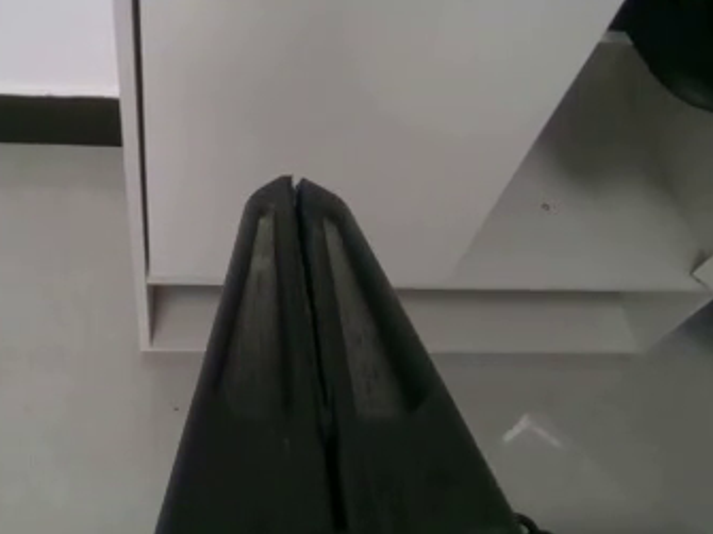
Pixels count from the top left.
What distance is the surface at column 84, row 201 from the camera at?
21.5 inches
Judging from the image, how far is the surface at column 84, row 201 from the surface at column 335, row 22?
13.7 inches
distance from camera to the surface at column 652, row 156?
21.8 inches
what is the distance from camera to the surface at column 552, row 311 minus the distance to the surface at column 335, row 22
12.7 inches
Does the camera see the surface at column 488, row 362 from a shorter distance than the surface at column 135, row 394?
No
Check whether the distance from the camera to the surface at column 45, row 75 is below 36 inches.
Yes
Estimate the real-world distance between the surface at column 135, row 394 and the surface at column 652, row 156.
16.5 inches
